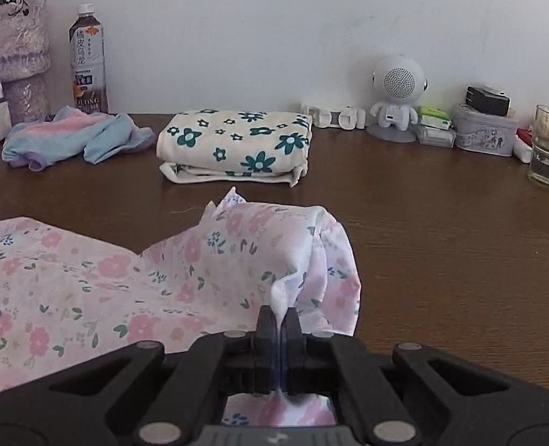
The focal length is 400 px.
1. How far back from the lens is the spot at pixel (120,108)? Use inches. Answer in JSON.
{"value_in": 27.5}
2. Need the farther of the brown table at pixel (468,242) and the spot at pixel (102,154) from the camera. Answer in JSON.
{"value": "spot at pixel (102,154)"}
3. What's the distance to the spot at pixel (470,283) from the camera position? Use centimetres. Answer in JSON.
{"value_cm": 29.7}
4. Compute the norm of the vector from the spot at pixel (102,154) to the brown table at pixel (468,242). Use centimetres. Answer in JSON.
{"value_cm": 44.1}
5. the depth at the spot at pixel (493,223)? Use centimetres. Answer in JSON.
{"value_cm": 38.3}
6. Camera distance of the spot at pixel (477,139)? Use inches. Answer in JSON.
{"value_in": 22.4}
